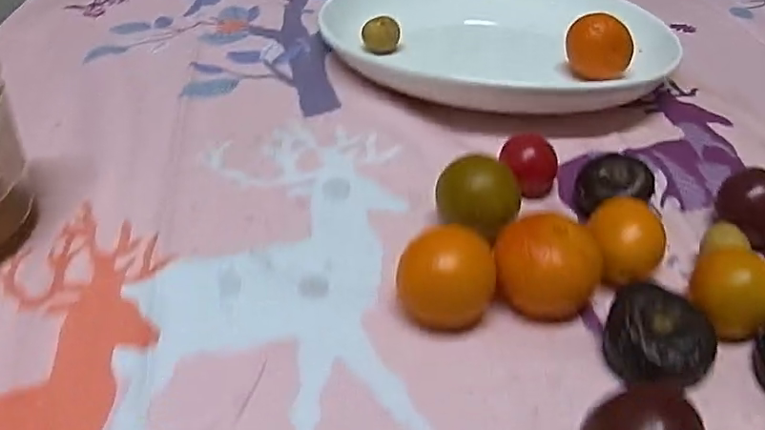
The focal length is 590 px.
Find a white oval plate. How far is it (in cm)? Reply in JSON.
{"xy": [480, 35], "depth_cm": 41.6}
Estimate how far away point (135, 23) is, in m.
0.452
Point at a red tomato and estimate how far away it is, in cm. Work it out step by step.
Pixel: (527, 156)
Endpoints: (515, 135), (550, 190)
Span in pixels = sqrt((550 - 515)**2 + (190 - 135)**2) = 65 px
Physical span ~ 3.2 cm
Distance = focal length * physical span / span in pixels = 590 * 3.2 / 65 = 29.0 cm
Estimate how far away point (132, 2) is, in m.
0.489
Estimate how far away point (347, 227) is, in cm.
26.7
